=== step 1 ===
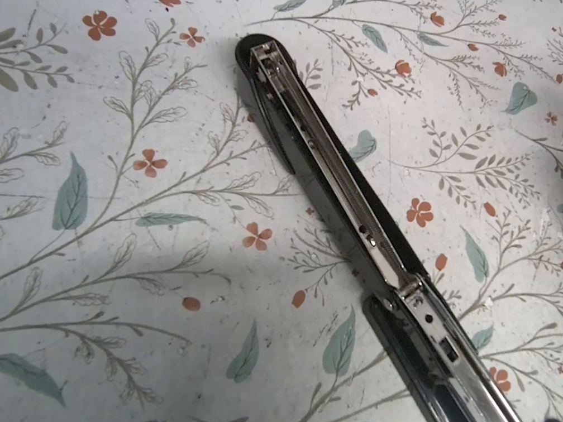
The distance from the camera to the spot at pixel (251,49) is 19.7 cm.
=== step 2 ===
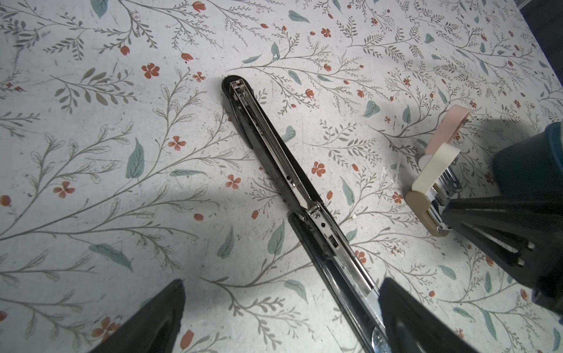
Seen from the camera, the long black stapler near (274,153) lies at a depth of 18.3 cm.
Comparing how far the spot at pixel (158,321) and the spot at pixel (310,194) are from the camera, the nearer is the spot at pixel (158,321).
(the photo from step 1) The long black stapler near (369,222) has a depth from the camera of 17.6 cm.
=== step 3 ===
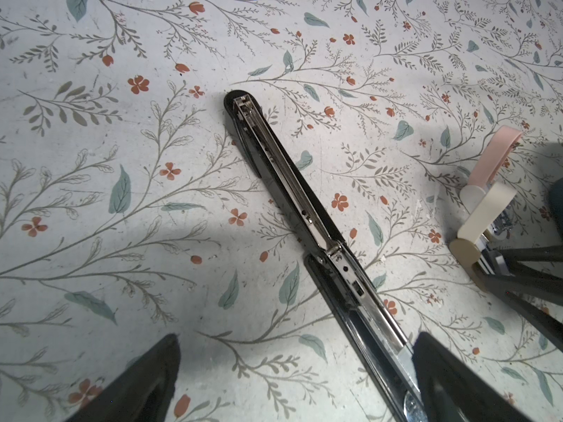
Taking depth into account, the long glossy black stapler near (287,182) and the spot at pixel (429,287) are 16.0 cm apart.
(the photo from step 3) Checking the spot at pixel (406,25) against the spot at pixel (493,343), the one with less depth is the spot at pixel (493,343).
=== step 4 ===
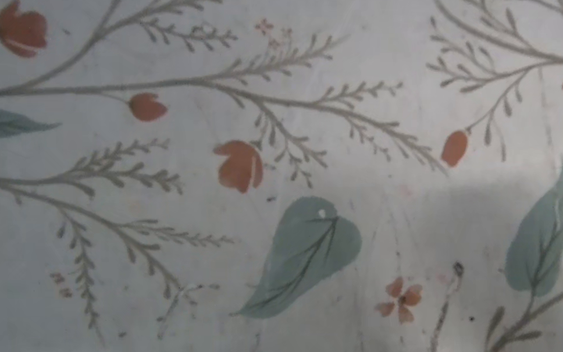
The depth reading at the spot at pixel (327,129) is 9.7 cm.
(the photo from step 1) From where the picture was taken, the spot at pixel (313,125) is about 18.7 cm away.
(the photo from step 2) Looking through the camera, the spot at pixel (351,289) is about 17.0 cm away.
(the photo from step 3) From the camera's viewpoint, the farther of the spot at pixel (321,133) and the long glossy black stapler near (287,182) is the spot at pixel (321,133).
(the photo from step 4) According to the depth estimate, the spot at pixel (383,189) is 9.4 cm from the camera.
